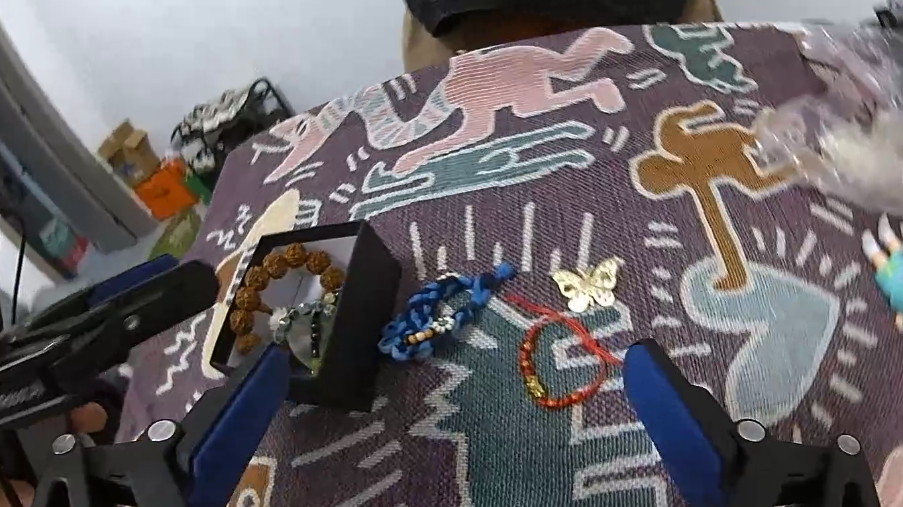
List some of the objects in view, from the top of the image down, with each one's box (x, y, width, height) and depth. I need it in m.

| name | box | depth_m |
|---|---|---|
| cardboard box | [97, 120, 63, 68] | 1.834 |
| orange box | [134, 160, 63, 60] | 2.110 |
| black box | [211, 221, 190, 189] | 0.222 |
| brown wooden bead bracelet | [229, 243, 116, 112] | 0.257 |
| gold butterfly | [552, 258, 67, 55] | 0.244 |
| blue braided bracelet | [378, 262, 137, 99] | 0.242 |
| red beaded bracelet | [503, 294, 118, 116] | 0.212 |

